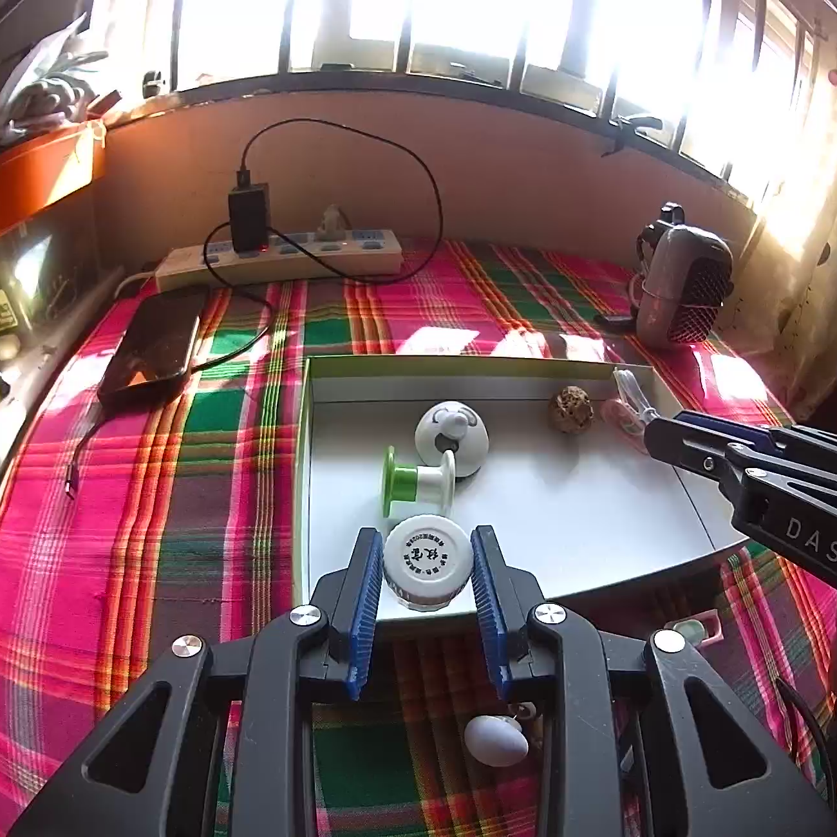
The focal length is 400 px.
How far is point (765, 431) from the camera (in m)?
0.125
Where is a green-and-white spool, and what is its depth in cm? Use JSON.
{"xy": [418, 481], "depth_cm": 17.6}
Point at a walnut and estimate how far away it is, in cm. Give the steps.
Location: (571, 407)
Edge pixels: (571, 385), (571, 433)
Apparent size = 433 - 385 = 48 px
True size: about 2.9 cm
Distance = focal length * true size / apparent size = 400 * 2.9 / 48 = 24.2 cm
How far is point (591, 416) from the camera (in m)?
0.228
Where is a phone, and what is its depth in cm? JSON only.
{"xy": [152, 351], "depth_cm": 23.8}
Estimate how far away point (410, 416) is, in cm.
23.6
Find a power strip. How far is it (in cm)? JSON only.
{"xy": [280, 258], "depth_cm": 33.4}
